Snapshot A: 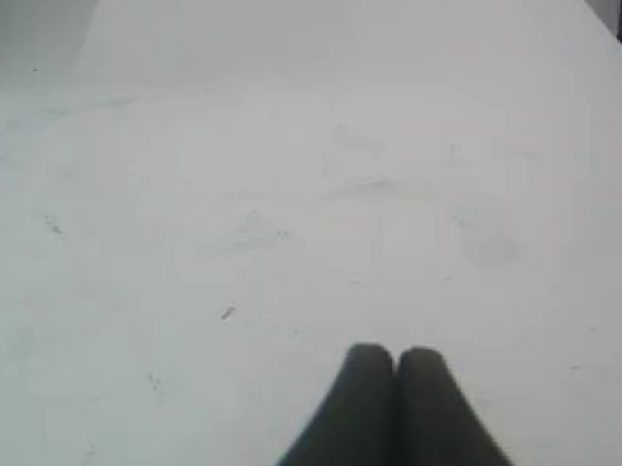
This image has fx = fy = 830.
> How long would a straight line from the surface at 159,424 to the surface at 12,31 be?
Best guess: 33.7 centimeters.
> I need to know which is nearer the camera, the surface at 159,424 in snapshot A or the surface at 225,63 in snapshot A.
The nearer one is the surface at 159,424 in snapshot A.
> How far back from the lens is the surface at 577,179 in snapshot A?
It's 40.1 centimeters away.
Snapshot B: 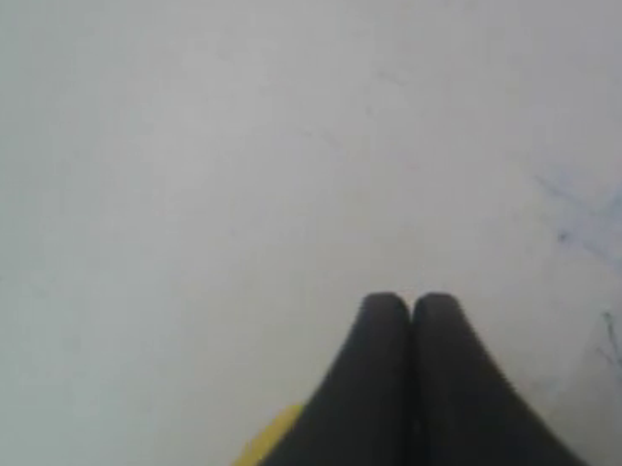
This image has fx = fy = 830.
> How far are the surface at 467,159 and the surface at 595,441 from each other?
It's about 6.3 centimeters.
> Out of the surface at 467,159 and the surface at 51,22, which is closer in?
The surface at 467,159, it seems.
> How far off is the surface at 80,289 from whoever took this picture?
It's roughly 19.5 centimeters from the lens.
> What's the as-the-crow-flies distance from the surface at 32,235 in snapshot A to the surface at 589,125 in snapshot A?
That's roughly 28.5 centimeters.
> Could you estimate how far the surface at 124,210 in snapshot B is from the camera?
Around 19.6 centimeters.
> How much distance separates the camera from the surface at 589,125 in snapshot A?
Maybe 44.1 centimeters.
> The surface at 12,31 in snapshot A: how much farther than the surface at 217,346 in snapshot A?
About 21.5 centimeters further away.
